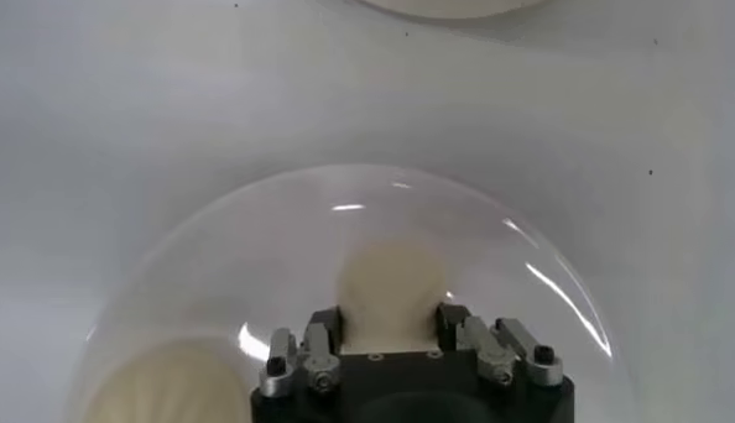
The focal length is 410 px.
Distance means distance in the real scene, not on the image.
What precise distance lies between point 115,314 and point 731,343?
38.8 centimetres

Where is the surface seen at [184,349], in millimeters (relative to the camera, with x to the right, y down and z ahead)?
(-104, 78, 228)

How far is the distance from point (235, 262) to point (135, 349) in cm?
7.2

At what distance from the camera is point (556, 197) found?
269 millimetres

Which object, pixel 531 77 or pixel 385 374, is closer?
pixel 385 374

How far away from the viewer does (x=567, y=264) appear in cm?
25.5

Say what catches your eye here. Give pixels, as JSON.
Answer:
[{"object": "pale cream round steamed bun", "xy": [389, 288]}]

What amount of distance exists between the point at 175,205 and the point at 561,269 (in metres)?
0.238

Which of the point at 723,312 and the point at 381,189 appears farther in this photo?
the point at 723,312

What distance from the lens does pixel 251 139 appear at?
0.832 ft

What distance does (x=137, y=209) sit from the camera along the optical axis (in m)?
0.242

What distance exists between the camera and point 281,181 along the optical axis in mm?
235

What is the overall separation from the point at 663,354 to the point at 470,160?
0.594ft

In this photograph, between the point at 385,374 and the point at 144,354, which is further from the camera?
the point at 144,354

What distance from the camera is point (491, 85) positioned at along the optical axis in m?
0.274

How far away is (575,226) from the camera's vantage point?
26.7 centimetres

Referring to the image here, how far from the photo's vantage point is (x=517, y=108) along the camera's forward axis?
0.274 metres

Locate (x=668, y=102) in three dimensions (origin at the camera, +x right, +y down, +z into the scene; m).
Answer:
(0.212, -0.077, 0.285)
